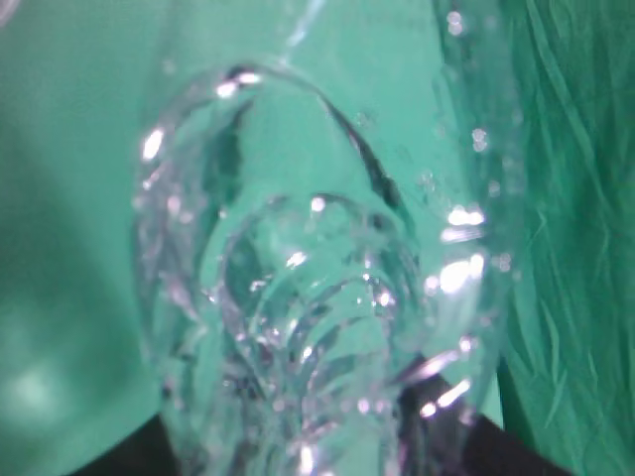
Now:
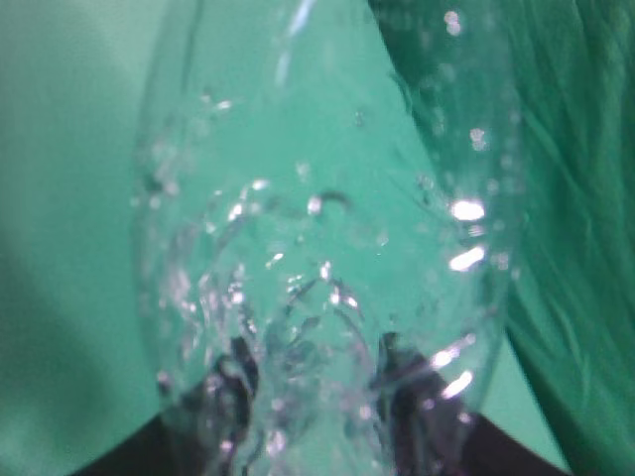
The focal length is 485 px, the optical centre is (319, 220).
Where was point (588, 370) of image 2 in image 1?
[565, 389]
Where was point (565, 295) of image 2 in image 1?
[560, 308]
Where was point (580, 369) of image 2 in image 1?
[557, 387]
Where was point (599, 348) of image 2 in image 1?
[582, 370]
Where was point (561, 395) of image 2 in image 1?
[529, 408]
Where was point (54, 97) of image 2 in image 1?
out of view
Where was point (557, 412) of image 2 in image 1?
[521, 424]
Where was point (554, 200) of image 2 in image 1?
[575, 209]
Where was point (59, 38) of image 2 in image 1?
out of view
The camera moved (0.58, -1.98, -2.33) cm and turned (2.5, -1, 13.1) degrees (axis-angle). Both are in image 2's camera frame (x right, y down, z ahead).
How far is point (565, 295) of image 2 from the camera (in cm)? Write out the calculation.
Match in image 1: (560, 308)
Lens distortion: small
Corrected for the turn = (560, 308) rotated by (-2.5, 1, -13.1) degrees = (589, 272)
Shift in x = 589 - 565 = 24 px
Pixels from centre = 589 - 319 = 270 px
Depth = (focal length × move right - pixels from centre × move ahead) / shift = (485 × 0.58 - 270 × (-2.33)) / 24 = (281.3 - (-629.1)) / 24 = 910.4 / 24 = 37.9 cm
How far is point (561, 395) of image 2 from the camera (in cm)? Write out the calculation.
Match in image 1: (529, 408)
Lens distortion: small
Corrected for the turn = (529, 408) rotated by (-2.5, 1, -13.1) degrees = (583, 379)
Shift in x = 583 - 561 = 22 px
Pixels from centre = 583 - 319 = 264 px
Depth = (focal length × move right - pixels from centre × move ahead) / shift = (485 × 0.58 - 264 × (-2.33)) / 22 = (281.3 - (-615.12)) / 22 = 896.42 / 22 = 40.7 cm
